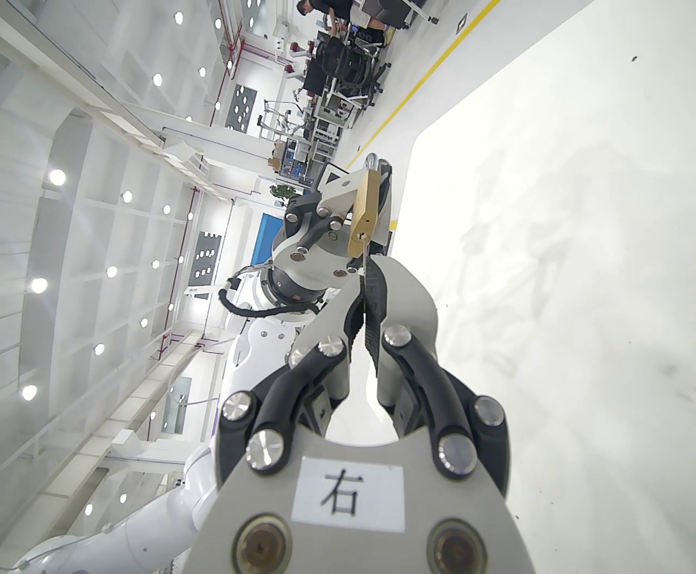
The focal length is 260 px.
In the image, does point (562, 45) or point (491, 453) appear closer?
point (491, 453)

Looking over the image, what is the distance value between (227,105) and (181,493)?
8.279m

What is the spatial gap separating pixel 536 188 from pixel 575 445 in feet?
0.858

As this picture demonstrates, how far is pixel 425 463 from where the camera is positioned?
67 mm

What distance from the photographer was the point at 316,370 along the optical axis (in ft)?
0.295

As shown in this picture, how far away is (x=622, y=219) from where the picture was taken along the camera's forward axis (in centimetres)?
20.7

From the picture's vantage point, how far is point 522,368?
0.272 m

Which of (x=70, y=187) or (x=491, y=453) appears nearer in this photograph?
(x=491, y=453)

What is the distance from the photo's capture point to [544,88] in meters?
0.301

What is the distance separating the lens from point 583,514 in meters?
0.183

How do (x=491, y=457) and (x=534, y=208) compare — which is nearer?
(x=491, y=457)

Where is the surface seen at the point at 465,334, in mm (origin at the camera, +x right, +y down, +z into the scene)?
(163, 91, 367)

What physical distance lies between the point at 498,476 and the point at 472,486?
0.49 inches

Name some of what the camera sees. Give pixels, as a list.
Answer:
- keyhole (360, 236)

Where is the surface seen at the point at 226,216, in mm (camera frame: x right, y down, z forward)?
(-3345, -1445, 6924)

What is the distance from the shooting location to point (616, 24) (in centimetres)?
22.3

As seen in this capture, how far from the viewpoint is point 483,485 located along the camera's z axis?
0.203 feet

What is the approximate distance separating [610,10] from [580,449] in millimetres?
427
